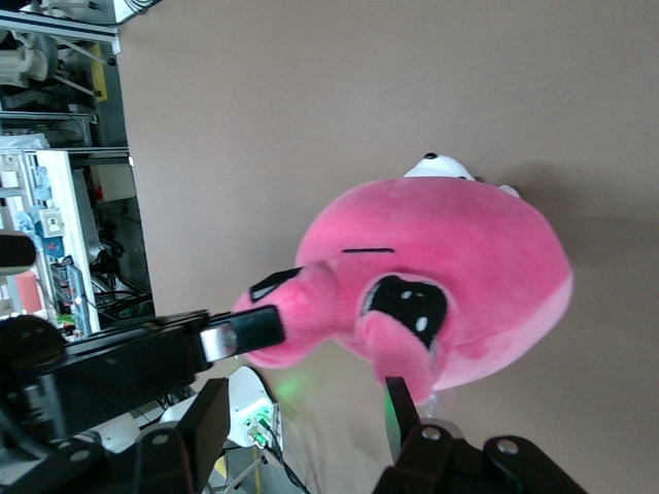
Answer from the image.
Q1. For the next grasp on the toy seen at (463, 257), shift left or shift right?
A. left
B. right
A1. B

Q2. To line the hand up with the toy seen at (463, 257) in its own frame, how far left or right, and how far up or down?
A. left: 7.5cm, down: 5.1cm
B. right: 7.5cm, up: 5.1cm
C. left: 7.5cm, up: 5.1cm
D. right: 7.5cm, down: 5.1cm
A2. B

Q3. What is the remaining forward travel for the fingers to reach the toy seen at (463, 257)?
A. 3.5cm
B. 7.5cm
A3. A

